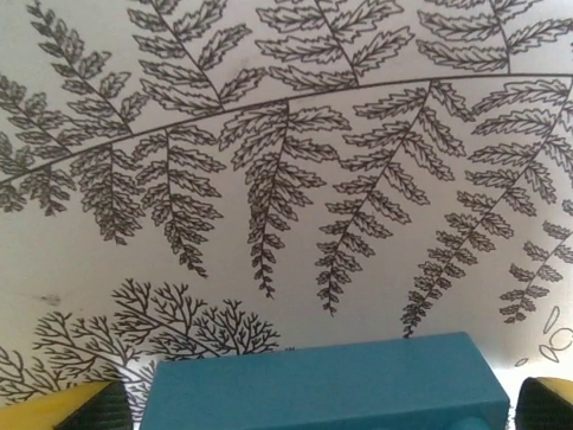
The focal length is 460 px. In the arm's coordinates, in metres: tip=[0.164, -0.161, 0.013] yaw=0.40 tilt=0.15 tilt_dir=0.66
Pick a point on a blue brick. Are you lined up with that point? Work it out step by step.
Blue brick: pixel (337, 425)
Spot straight below the gripper: (323, 400)
Gap right in the picture ≈ 0.000 m
Gap up in the picture ≈ 0.009 m (as if seen from straight overhead; perspective puts the point's pixel below the landing spot)
Picture right, in the arm's axes = (cos(yaw), sin(yaw)) = (cos(0.40), sin(0.40)) = (0.921, 0.389)
Picture up, in the arm's axes = (-sin(yaw), cos(yaw)) = (-0.389, 0.921)
Move = gap right * picture right + gap up * picture up = 0.000 * (0.921, 0.389) + 0.009 * (-0.389, 0.921) = (-0.004, 0.008) m
Target = tip + move = (0.164, -0.161) + (-0.004, 0.008) = (0.160, -0.153) m
Distance to move = sqrt((-0.004)^2 + 0.008^2) = 0.009 m
Lined up (within 0.02 m)? 0.009 < 0.02, so yes
